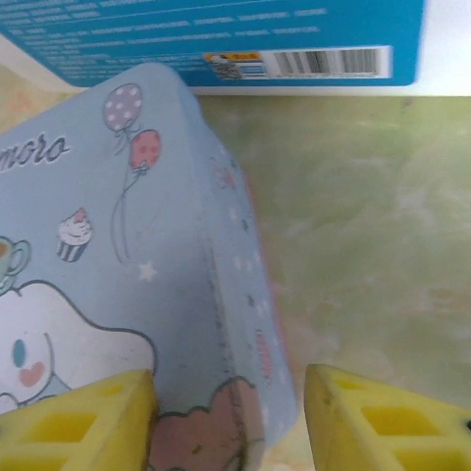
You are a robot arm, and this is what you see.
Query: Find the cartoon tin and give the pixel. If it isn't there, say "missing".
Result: (53, 246)
